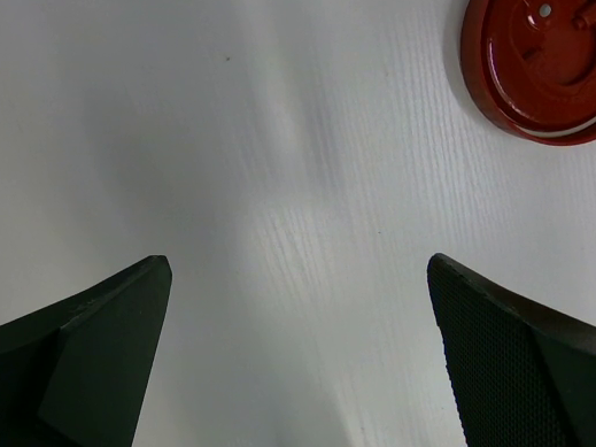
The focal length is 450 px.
Which one is farther, camera-wise: the spot at x=563, y=149 or the spot at x=247, y=23?

spot at x=563, y=149

Could you estimate how far the spot at x=61, y=436 is from the camera in millimeters? Leave out the unit.

84

What's the camera depth reading for the spot at x=551, y=140 in millimeters? Leave out the unit.

258

what is distance of the spot at x=467, y=245 to the camera
Measure in millimeters. Leave out the unit.

279

Give me the depth of the spot at x=76, y=198. Measure in millimeters. Leave out the unit.

237

Checking: how far is the spot at x=69, y=161 from my camera right now in millimeters? Leave out the unit.

231

Measure how far the spot at x=563, y=149 and the spot at x=76, y=198 are from each other. Measure in millimeters. Leave out the unit.

283

